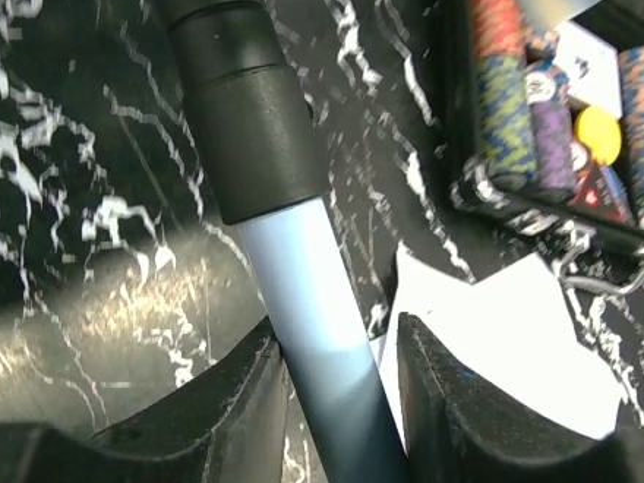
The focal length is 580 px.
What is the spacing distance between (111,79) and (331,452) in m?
0.23

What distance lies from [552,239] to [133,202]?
30.9cm

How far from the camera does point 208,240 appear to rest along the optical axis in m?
0.29

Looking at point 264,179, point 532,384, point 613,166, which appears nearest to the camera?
point 264,179

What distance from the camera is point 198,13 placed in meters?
0.11

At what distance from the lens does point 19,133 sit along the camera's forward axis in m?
0.25

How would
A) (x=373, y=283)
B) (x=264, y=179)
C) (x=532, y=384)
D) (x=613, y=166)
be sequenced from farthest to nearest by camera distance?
(x=613, y=166)
(x=532, y=384)
(x=373, y=283)
(x=264, y=179)

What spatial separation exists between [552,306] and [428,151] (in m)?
0.14

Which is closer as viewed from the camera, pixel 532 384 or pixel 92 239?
pixel 92 239

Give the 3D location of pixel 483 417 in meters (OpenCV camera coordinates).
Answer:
(0.023, 0.025, 0.078)

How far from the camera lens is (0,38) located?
26.0cm

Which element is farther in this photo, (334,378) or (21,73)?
(21,73)

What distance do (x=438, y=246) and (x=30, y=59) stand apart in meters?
0.24

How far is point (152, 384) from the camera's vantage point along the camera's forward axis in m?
0.25

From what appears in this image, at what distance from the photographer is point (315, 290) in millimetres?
116

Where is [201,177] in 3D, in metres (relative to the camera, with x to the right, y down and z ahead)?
(-0.060, -0.032, 0.292)

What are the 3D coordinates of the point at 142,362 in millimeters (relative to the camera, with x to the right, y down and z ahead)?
(-78, 53, 254)

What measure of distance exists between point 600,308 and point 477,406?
41.2 centimetres

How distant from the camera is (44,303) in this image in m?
0.24

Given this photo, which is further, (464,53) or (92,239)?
(464,53)

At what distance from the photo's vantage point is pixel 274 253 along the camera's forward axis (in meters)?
0.12

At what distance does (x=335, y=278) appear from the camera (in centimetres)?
11.9

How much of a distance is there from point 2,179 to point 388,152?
8.45 inches
